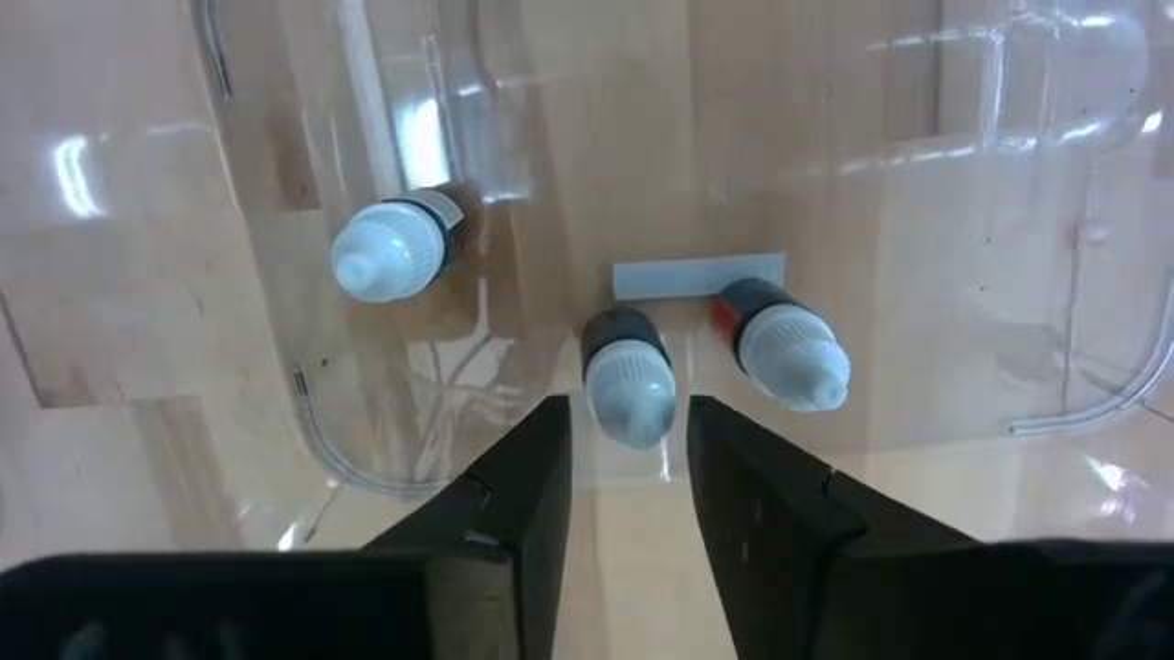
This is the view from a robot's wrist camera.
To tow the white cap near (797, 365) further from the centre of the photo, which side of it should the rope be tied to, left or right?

right

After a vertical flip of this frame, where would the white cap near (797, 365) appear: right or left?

right

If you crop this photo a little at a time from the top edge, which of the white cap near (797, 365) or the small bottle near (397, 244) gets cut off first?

the small bottle

